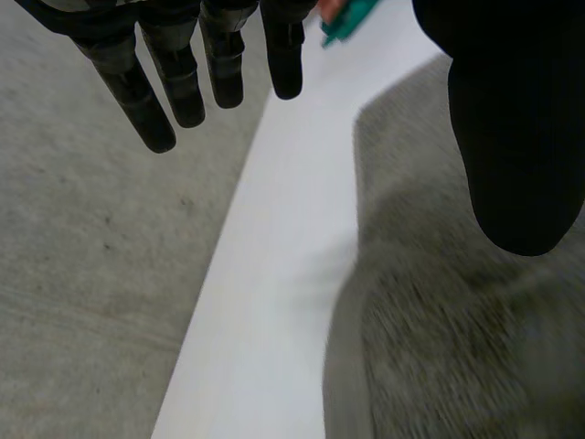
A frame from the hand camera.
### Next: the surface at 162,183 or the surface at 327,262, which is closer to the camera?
the surface at 327,262

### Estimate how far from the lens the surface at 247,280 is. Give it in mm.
around 434 mm

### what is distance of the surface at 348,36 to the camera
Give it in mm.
around 512 mm

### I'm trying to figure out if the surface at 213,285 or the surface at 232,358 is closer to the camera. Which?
the surface at 232,358

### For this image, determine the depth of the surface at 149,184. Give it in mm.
around 563 mm

